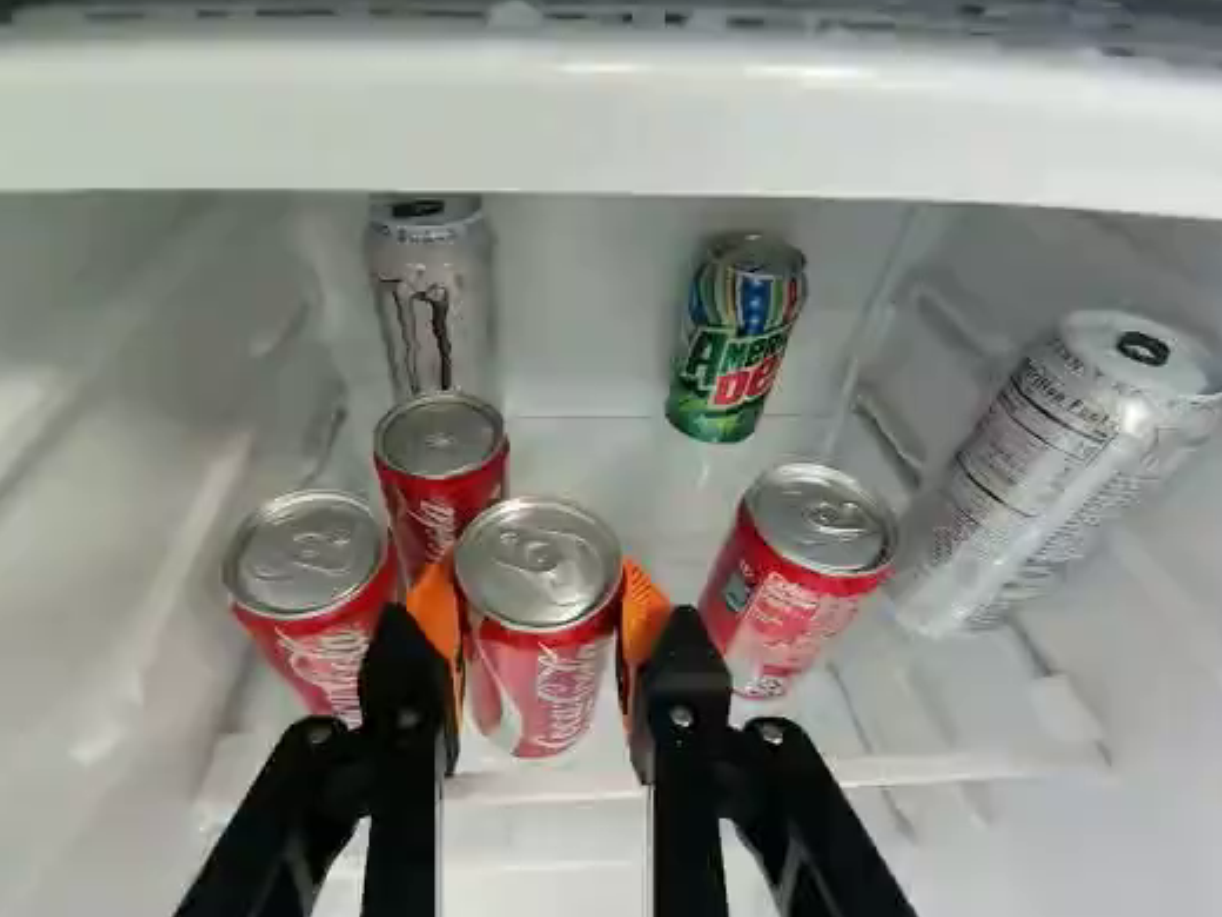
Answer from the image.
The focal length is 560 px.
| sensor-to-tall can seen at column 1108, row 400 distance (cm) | 19 |
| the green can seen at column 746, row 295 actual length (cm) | 13 |
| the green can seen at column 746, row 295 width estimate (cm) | 6 |
